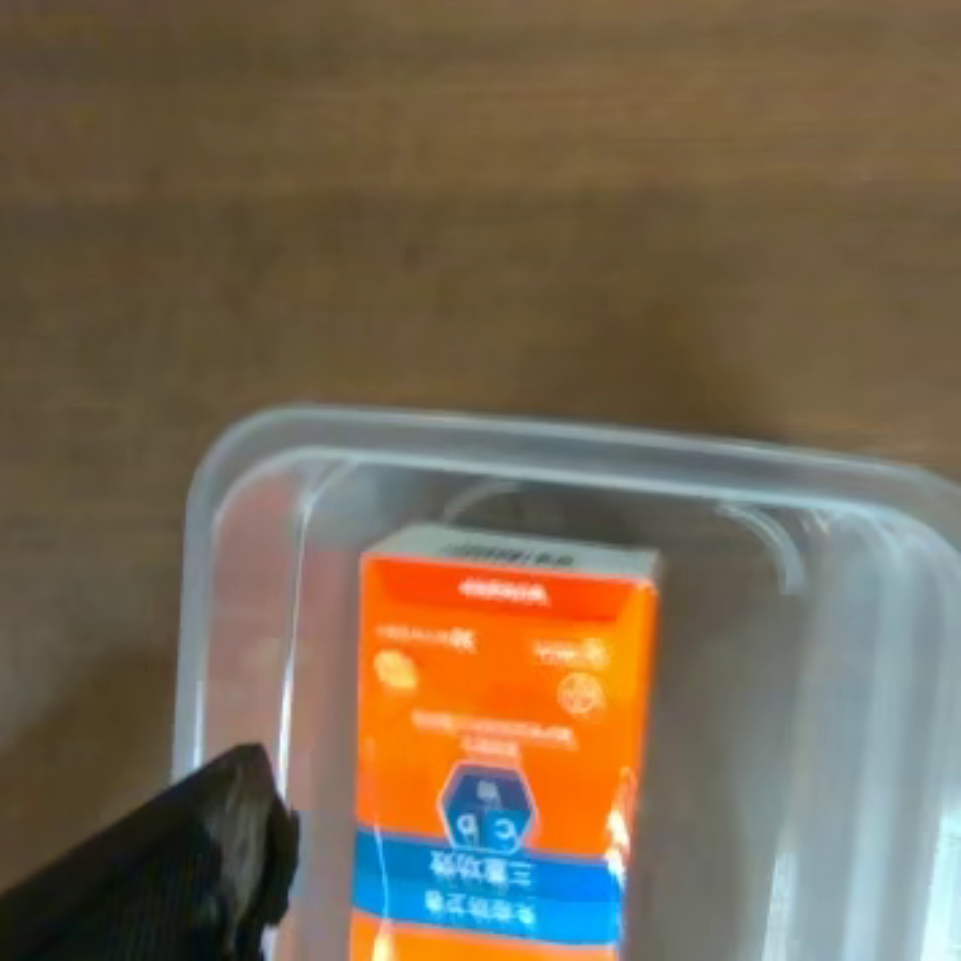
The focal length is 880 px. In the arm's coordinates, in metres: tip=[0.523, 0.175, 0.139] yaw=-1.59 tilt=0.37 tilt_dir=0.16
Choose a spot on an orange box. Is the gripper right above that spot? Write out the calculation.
Orange box: at (504, 620)
Spot straight below the gripper: (636, 636)
Gap right in the image ≈ -0.025 m
Gap up in the image ≈ 0.003 m
Image right, in the arm's axes = (cos(yaw), sin(yaw)) = (cos(-1.59), sin(-1.59)) = (-0.019, -1.000)
Image up, in the arm's axes = (-sin(yaw), cos(yaw)) = (1.000, -0.019)
Move = gap right × image right + gap up × image up = -0.025 × (-0.019, -1.000) + 0.003 × (1.000, -0.019) = (0.003, 0.025) m
Target = tip + move = (0.523, 0.175) + (0.003, 0.025) = (0.526, 0.200) m
Length of the move = √(0.003² + 0.025²) = 0.025 m
Lined up (within 0.02 m)? 0.025 ≥ 0.02, so no
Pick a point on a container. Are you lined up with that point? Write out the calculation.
Container: at (827, 690)
Spot straight below the gripper: (636, 636)
Gap right in the image ≈ 0.050 m
Gap up in the image ≈ -0.033 m
Image right, in the arm's axes = (cos(yaw), sin(yaw)) = (cos(-1.59), sin(-1.59)) = (-0.019, -1.000)
Image up, in the arm's axes = (-sin(yaw), cos(yaw)) = (1.000, -0.019)
Move = gap right × image right + gap up × image up = 0.050 × (-0.019, -1.000) + (-0.033) × (1.000, -0.019) = (-0.034, -0.049) m
Target = tip + move = (0.523, 0.175) + (-0.034, -0.049) = (0.489, 0.126) m
Length of the move = √((-0.034)² + (-0.049)²) = 0.060 m
Lined up (within 0.02 m)? 0.060 ≥ 0.02, so no
